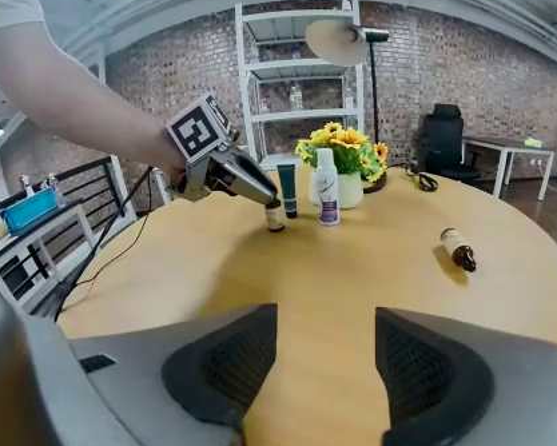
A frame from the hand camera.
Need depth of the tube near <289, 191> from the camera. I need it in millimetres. The depth is 401mm.
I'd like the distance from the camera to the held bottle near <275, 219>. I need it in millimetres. Roughly 370mm from the viewpoint.
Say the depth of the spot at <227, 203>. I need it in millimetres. Close to 569mm.
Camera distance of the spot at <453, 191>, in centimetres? About 40.3cm from the camera.
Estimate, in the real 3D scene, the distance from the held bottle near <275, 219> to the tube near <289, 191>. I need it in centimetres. roughly 6.9cm
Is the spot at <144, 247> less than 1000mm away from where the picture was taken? yes
